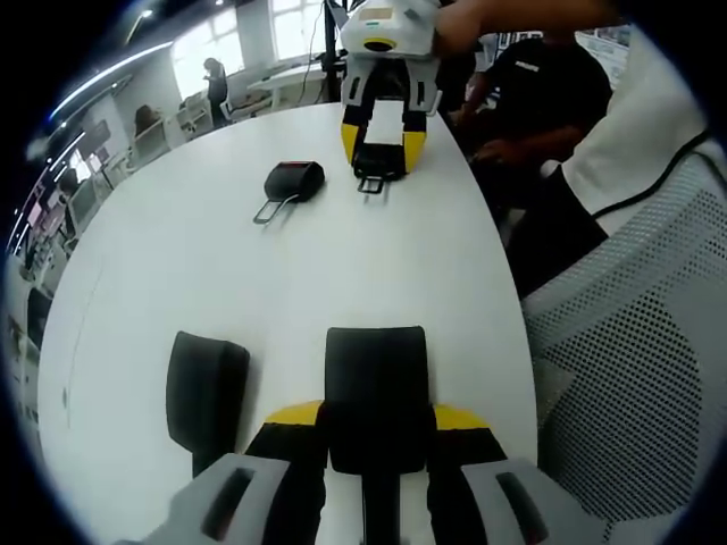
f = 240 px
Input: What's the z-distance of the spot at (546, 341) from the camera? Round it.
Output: About 13 centimeters from the camera.
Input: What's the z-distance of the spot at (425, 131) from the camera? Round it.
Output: About 19 centimeters from the camera.
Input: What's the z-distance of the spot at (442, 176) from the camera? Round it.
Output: About 24 centimeters from the camera.
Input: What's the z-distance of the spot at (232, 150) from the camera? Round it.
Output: About 31 centimeters from the camera.
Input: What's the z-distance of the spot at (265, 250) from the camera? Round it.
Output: About 18 centimeters from the camera.
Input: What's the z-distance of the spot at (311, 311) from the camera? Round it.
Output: About 15 centimeters from the camera.
